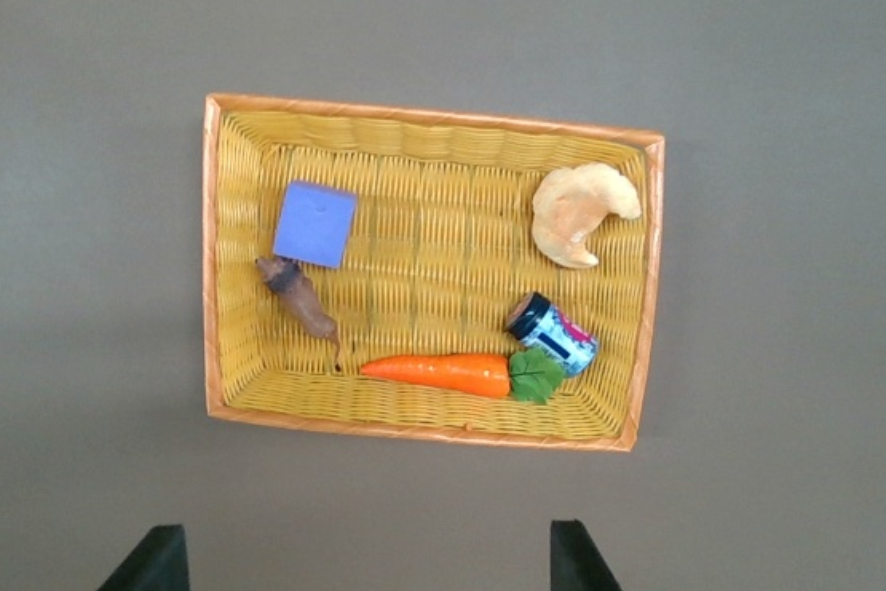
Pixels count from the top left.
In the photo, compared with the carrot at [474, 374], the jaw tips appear lower.
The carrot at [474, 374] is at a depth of 0.584 m.
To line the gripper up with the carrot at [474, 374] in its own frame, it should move 0.074 m to the right and 0.053 m down.
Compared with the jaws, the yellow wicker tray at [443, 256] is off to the right.
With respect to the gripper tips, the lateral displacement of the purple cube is 0.069 m to the left.
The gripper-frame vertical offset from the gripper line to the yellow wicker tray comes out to 0.057 m up.
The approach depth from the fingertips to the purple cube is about 0.379 m.
